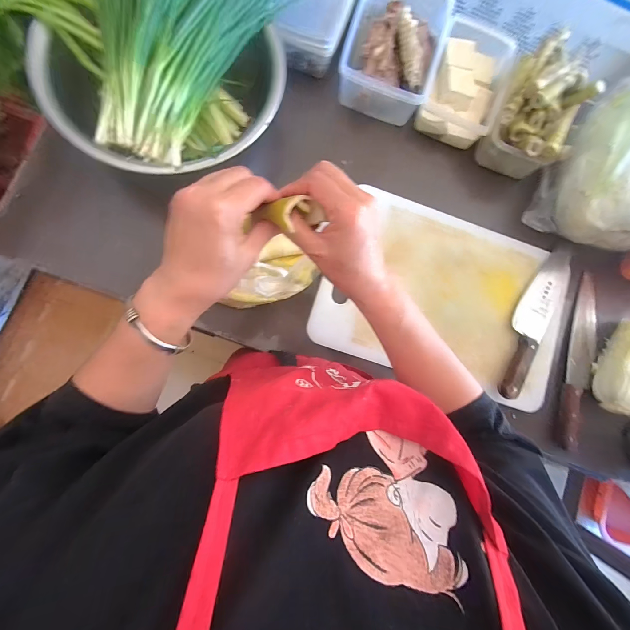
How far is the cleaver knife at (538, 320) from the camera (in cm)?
50.4
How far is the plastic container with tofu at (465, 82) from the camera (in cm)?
52.3
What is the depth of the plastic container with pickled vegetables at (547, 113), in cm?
50.4
